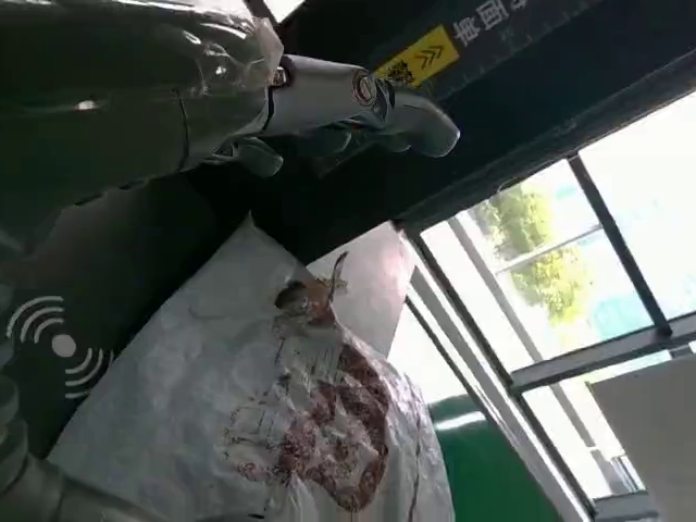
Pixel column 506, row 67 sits 26.5 cm from the camera.
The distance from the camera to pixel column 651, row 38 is 24.3 cm.
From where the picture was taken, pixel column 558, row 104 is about 26.8 cm away.
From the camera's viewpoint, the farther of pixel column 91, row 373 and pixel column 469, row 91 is pixel column 469, row 91.
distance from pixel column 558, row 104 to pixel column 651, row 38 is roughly 5.2 cm
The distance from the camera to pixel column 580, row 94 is 26.2 cm.
